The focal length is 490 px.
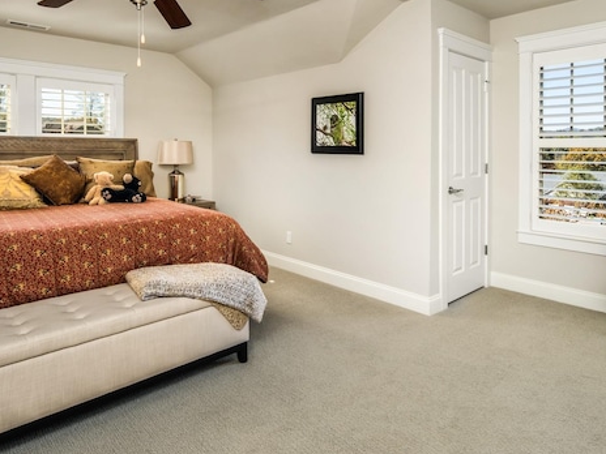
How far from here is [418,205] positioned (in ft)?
12.8

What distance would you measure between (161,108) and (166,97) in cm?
15

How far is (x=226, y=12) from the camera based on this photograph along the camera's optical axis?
4.17m

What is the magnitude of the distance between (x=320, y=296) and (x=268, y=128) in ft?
6.66

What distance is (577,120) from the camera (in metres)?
3.95

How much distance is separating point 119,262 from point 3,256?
62 centimetres

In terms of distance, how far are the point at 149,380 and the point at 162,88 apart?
4099 millimetres

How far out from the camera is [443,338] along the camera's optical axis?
334 cm

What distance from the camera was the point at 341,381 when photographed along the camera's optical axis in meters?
2.68

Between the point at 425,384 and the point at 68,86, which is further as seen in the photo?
the point at 68,86

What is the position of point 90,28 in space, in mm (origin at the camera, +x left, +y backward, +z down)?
(1982, -4604, -1853)

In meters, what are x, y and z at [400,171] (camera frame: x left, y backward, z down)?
(-0.78, -4.01, -0.44)

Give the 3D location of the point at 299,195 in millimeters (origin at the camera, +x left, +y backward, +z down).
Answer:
(37, -5032, -321)

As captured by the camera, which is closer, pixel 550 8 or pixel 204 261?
pixel 204 261

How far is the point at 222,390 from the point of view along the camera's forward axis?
255 cm

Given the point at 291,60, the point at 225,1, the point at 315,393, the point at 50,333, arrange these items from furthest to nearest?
1. the point at 291,60
2. the point at 225,1
3. the point at 315,393
4. the point at 50,333

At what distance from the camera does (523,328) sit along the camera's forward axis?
3.55 m

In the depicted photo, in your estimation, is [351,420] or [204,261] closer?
[351,420]

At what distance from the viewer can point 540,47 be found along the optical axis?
4095 millimetres

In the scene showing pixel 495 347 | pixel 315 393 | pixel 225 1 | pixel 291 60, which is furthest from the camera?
pixel 291 60

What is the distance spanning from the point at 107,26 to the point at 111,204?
1820 millimetres

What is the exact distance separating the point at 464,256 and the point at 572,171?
3.46 ft

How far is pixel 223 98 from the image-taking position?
235 inches
